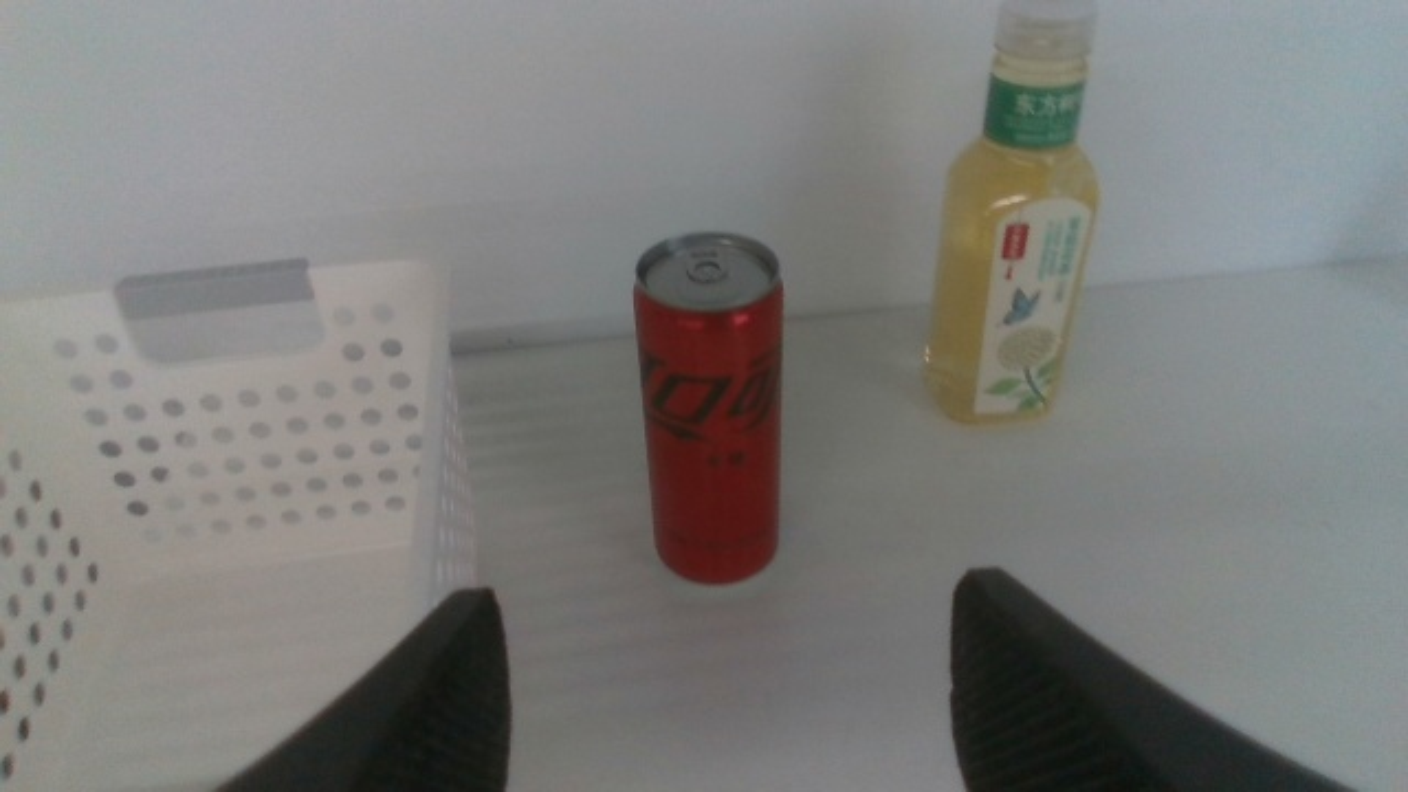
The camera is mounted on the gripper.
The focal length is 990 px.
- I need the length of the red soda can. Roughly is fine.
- 14 centimetres.
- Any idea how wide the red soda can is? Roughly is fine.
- 5 centimetres.
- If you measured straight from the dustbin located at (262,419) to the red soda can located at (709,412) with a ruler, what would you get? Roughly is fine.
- 19 centimetres.
